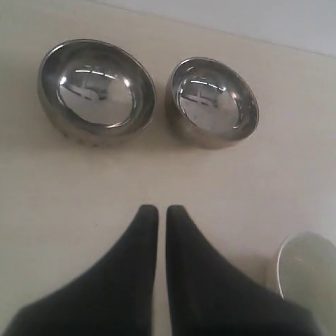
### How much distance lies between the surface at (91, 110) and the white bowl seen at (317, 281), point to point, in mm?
377 millimeters

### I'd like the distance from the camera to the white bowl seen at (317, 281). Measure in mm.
476 millimeters

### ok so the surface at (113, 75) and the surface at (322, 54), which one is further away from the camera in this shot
The surface at (322, 54)

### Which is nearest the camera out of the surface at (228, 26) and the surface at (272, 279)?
The surface at (272, 279)

